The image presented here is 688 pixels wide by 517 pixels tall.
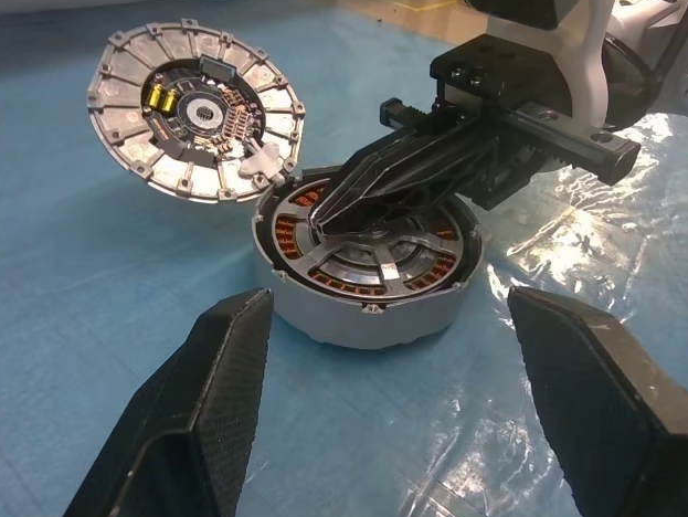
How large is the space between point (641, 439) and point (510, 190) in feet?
0.489

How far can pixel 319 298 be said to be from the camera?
6.09 inches

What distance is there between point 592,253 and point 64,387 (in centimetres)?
26.6

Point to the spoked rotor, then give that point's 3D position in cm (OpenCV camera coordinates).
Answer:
[374, 259], at (1.2, 0.0, 17.0)

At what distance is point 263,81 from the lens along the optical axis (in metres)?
0.218

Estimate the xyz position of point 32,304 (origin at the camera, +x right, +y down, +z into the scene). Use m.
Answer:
(-0.136, 0.020, 0.189)

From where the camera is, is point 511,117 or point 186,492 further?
point 511,117

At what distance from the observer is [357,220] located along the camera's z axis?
165 millimetres

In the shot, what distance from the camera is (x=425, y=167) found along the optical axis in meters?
0.165

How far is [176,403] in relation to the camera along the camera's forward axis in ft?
0.207

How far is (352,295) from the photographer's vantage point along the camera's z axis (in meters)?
0.156

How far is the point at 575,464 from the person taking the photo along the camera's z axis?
7.5cm

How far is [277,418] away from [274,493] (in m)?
0.027

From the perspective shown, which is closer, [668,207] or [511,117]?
[511,117]

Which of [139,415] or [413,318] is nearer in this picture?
[139,415]

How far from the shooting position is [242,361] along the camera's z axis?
3.16 inches

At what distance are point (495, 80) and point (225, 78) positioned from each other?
0.410 feet

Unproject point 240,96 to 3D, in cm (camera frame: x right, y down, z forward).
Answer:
(-5.0, -7.9, 21.3)
